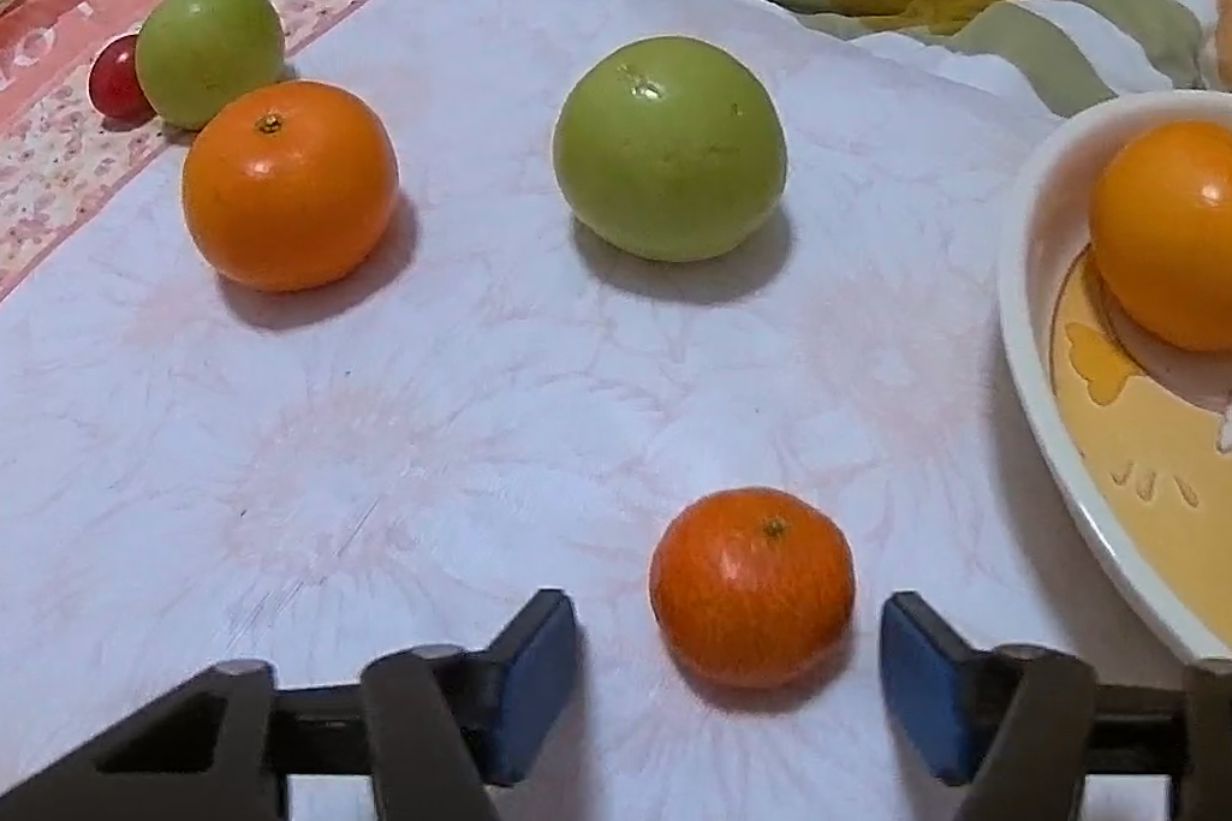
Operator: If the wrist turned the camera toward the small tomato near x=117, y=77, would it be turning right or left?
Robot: Left
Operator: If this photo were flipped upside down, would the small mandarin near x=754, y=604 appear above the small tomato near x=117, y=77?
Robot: Yes
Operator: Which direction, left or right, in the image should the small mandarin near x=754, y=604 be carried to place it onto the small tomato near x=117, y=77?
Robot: Left
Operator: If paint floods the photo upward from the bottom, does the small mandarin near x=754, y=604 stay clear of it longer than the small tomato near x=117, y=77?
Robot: No
